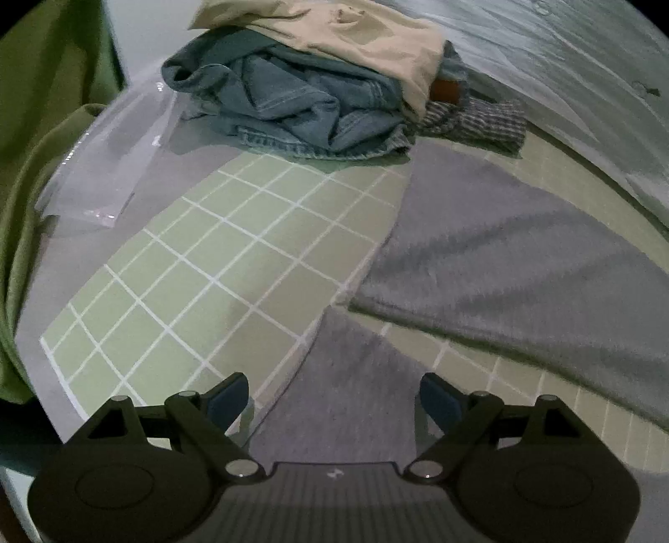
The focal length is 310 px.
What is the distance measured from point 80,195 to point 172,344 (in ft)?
0.688

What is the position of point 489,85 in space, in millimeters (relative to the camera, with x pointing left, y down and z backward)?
(-237, -341, -340)

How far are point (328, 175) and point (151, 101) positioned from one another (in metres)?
0.275

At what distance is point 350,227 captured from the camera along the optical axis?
22.1 centimetres

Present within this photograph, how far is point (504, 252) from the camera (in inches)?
8.72

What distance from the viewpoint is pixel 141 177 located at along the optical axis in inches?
9.94

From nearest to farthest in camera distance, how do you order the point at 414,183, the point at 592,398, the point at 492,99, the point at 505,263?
the point at 592,398 < the point at 505,263 < the point at 414,183 < the point at 492,99

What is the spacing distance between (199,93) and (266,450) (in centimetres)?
37.6

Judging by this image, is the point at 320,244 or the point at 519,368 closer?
the point at 519,368

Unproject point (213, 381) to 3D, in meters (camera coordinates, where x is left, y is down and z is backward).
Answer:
(0.066, 0.039, -0.160)

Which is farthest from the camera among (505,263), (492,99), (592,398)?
(492,99)

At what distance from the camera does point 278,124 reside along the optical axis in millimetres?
249

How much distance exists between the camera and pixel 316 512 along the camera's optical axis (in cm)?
4.8

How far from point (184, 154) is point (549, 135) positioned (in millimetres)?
535

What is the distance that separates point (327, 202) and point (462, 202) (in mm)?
120

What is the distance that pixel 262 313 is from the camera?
0.183 meters

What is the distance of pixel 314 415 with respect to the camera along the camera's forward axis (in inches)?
6.08

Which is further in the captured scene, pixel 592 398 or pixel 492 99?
pixel 492 99

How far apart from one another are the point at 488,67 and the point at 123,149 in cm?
50.4

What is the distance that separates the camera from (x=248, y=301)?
0.187 meters

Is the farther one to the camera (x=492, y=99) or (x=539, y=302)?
(x=492, y=99)

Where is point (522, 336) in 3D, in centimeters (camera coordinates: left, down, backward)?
(-12.7, 1.8, -18.3)

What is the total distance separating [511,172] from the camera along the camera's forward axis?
0.937ft
